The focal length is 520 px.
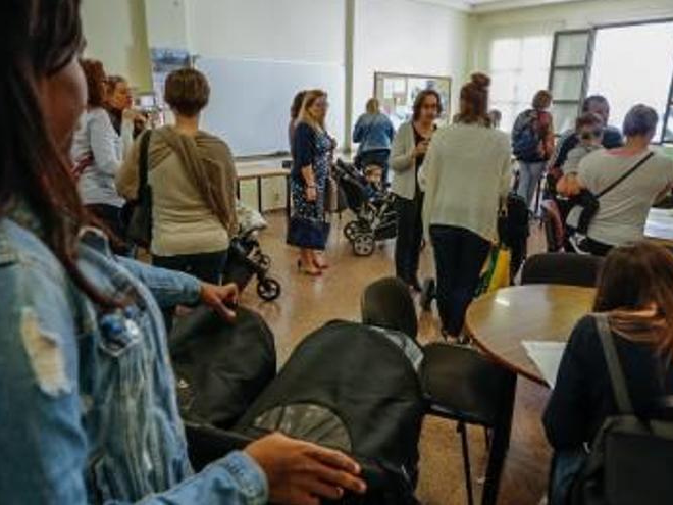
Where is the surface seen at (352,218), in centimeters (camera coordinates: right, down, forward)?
(19, -39, 600)

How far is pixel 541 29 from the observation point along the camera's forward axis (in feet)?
26.5

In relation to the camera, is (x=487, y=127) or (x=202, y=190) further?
(x=487, y=127)

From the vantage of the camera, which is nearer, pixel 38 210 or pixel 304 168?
pixel 38 210

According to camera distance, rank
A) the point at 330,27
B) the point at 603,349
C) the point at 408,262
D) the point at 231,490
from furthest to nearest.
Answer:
1. the point at 330,27
2. the point at 408,262
3. the point at 603,349
4. the point at 231,490

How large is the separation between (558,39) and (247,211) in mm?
6454

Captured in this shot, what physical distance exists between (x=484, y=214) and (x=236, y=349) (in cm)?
176

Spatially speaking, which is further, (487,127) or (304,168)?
(304,168)

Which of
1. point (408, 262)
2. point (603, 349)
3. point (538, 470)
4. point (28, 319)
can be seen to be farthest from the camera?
point (408, 262)

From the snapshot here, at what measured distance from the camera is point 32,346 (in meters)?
0.42

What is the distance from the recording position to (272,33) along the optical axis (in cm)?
638

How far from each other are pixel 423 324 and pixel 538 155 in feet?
10.8

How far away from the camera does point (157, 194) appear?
2.18m

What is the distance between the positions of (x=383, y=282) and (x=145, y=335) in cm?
148

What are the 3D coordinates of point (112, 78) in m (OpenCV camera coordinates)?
(-1.49, -1.16, 3.57)

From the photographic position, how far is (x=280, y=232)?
585cm

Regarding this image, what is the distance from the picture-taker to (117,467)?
56 cm

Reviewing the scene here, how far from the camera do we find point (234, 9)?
5.99 metres

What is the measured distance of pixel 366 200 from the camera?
5054 millimetres

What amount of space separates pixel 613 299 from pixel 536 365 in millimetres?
302

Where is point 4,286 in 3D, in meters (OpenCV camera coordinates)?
(-0.25, 0.03, 0.41)

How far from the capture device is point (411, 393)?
3.88 ft

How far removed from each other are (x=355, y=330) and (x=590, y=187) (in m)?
1.92
